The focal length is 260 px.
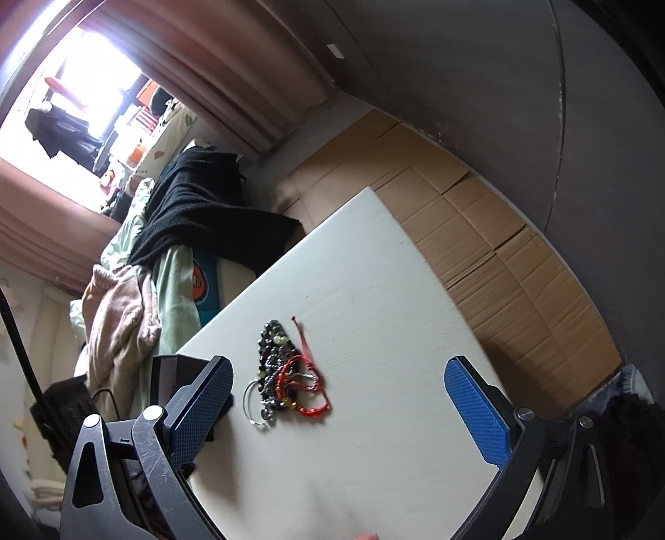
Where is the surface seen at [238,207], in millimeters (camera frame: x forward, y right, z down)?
(796, -330, -264)

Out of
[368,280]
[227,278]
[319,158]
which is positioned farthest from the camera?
[319,158]

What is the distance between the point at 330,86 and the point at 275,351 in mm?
1555

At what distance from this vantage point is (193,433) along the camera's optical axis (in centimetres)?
7.0

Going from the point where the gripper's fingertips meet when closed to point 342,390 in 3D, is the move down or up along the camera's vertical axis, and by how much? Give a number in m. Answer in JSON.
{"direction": "down", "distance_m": 0.053}

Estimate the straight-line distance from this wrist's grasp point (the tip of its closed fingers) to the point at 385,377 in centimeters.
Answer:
7.8

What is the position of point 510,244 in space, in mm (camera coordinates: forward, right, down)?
(546, 450, -108)

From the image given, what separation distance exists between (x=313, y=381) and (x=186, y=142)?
5.302ft

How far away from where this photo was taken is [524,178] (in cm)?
43.6

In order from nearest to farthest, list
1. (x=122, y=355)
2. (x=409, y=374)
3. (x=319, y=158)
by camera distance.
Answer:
(x=409, y=374) < (x=122, y=355) < (x=319, y=158)

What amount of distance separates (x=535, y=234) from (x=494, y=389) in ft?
2.152

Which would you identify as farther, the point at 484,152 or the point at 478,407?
the point at 484,152

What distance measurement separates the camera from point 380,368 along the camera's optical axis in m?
0.193

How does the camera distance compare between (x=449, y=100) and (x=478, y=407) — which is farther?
(x=449, y=100)

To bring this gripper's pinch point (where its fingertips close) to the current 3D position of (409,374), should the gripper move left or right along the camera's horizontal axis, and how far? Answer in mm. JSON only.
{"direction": "right", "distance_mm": 54}

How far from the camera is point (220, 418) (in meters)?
0.275

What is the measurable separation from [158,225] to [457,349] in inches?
31.43

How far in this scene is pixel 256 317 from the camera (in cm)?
29.3

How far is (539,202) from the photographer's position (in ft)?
1.428

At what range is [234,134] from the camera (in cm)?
119.0

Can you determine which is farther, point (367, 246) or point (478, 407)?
point (367, 246)

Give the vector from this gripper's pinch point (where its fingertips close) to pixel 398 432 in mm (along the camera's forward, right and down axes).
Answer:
(37, 46, 74)

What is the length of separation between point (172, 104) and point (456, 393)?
5.760 feet

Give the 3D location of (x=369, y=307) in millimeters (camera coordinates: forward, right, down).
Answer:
(216, 28, 19)

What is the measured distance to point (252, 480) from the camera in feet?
0.713

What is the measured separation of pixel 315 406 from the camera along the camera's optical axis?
0.213 m

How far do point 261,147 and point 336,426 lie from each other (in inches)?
60.21
